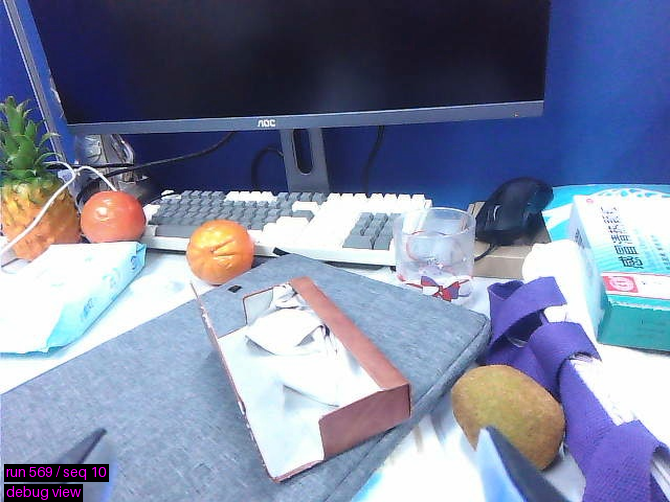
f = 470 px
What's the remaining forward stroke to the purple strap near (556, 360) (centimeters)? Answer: 16.4 centimetres.
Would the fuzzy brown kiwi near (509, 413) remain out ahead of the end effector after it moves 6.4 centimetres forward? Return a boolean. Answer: True
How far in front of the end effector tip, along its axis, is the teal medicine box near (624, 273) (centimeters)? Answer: 20.4 centimetres.
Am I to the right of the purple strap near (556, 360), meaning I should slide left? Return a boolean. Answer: False
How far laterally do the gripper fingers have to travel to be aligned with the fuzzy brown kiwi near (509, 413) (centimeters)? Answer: 10.5 centimetres to the right.
